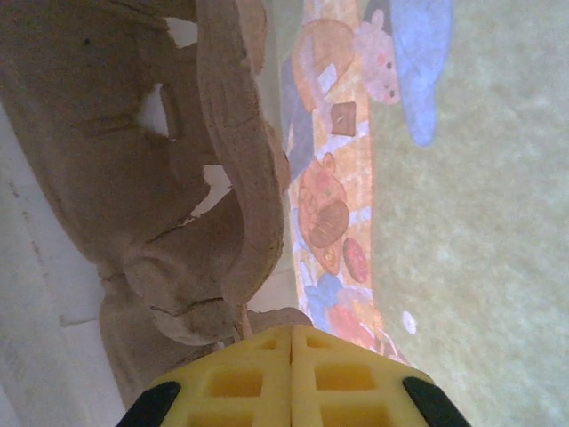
What is the direct line distance between the surface at (176, 383) and the surface at (390, 368) in inches? Return JSON.
=> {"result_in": 1.6}
What is the depth value of the surface at (176, 373) in inches? Return JSON.
=> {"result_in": 2.7}
From where this photo was taken, how far away is the surface at (390, 368) in inches? Return JSON.
=> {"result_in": 2.6}
Quick one: depth of the surface at (281, 399) in inches? Return JSON.
=> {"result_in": 2.3}
Compare the surface at (376, 394) with the surface at (254, 337): which one is closer to the camera? Return JSON.
=> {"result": "surface at (376, 394)"}
Where along the depth axis is the surface at (217, 380), counting from the camera in inches? Return JSON.
=> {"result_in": 2.7}
In the actual world, the surface at (281, 399) is how far from the surface at (176, 373) in inches? Return JSON.
=> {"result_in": 0.9}
